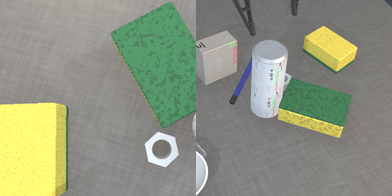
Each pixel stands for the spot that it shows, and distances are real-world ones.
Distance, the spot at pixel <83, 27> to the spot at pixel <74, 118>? 105 mm
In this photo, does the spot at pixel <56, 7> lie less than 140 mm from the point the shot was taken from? no
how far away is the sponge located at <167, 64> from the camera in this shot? 240 mm
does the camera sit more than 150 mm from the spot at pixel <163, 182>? yes
